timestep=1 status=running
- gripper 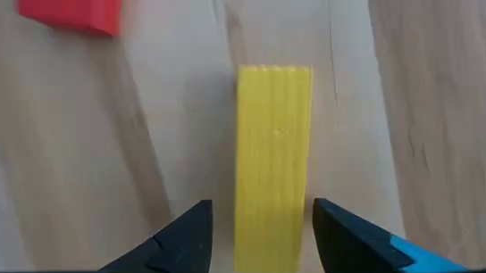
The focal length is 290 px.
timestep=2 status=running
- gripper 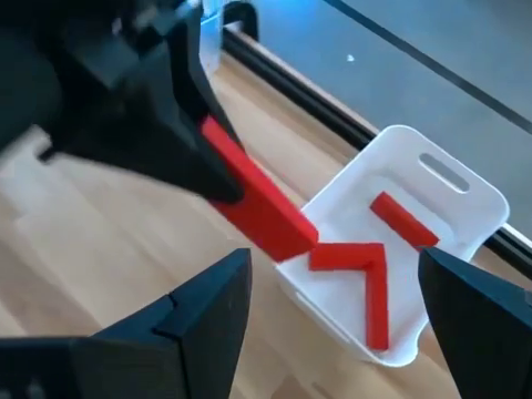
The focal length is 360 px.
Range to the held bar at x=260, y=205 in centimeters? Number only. 15.7
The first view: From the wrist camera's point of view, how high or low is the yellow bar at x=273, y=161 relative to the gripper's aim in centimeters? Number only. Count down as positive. -2.3
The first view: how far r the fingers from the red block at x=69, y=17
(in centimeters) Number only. 9.5
